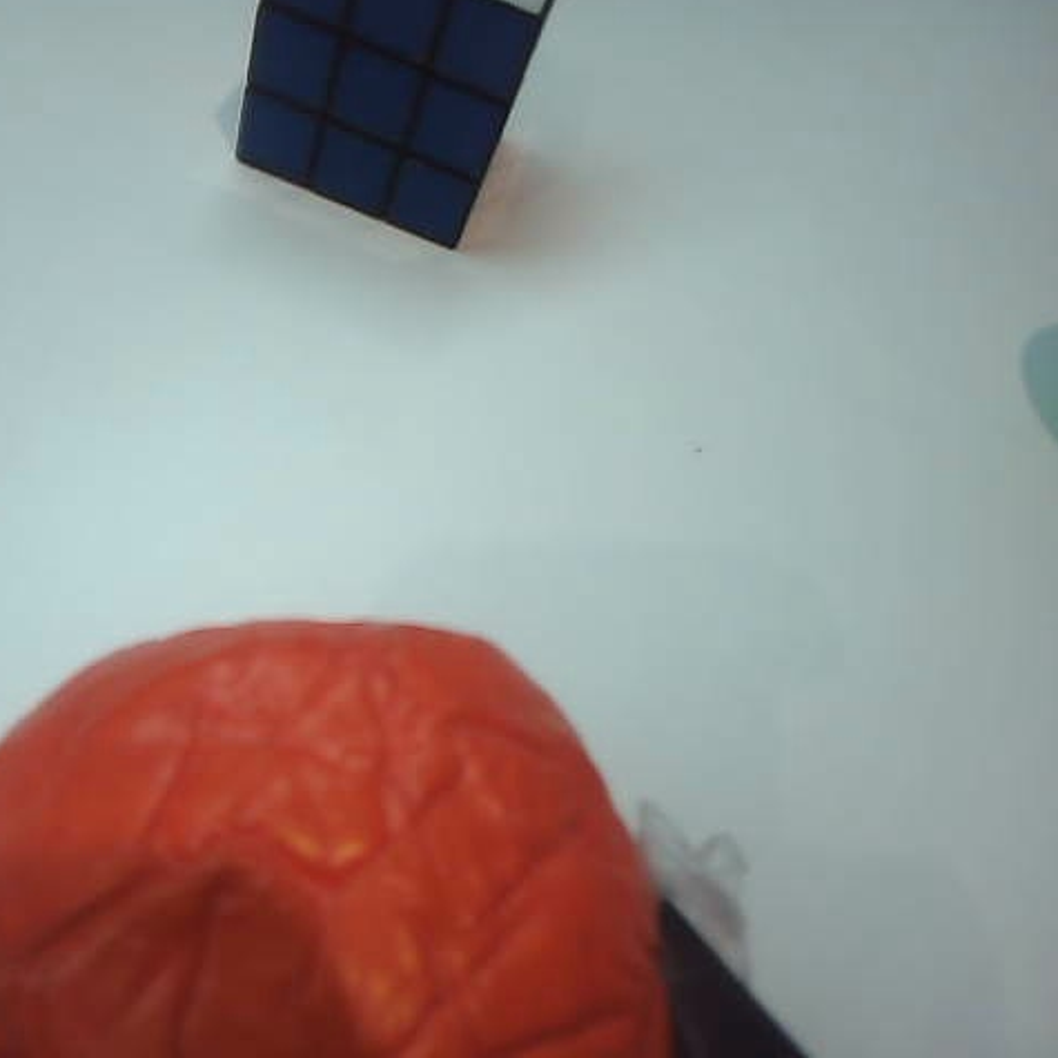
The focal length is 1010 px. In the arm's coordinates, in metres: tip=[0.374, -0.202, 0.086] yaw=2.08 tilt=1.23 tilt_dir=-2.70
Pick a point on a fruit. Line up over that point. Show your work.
Fruit: pixel (277, 769)
Spot straight below the gripper: (283, 931)
Gap right in the image: about -0.004 m
Gap up in the image: about 0.005 m
Image right, in the arm's axes = (cos(yaw), sin(yaw)) = (cos(2.08), sin(2.08)) = (-0.487, 0.873)
Image up, in the arm's axes = (-sin(yaw), cos(yaw)) = (-0.873, -0.487)
Move = gap right * image right + gap up * image up = -0.004 * (-0.487, 0.873) + 0.005 * (-0.873, -0.487) = (-0.002, -0.006) m
Goal = tip + move = (0.374, -0.202) + (-0.002, -0.006) = (0.372, -0.208) m
Length of the move = sqrt((-0.002)^2 + (-0.006)^2) = 0.006 m
Already lined up (within 0.02 m)? 0.006 < 0.02, so yes
